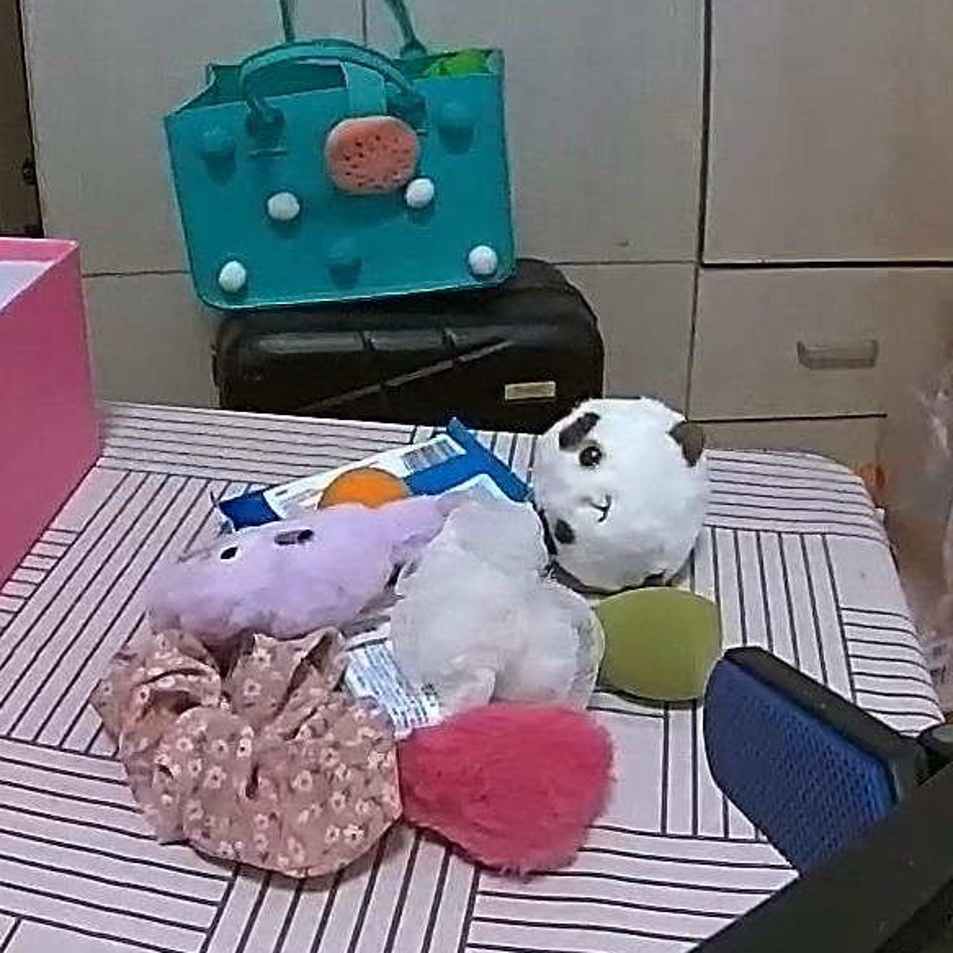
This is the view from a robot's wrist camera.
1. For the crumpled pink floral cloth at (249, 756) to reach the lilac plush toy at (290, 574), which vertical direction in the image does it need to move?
up
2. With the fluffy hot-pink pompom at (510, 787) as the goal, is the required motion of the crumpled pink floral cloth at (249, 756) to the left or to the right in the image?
right
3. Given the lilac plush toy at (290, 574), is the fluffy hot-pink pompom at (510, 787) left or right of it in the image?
right
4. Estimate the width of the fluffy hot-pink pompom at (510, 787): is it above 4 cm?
yes
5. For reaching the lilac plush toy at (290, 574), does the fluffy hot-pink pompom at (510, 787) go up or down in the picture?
up
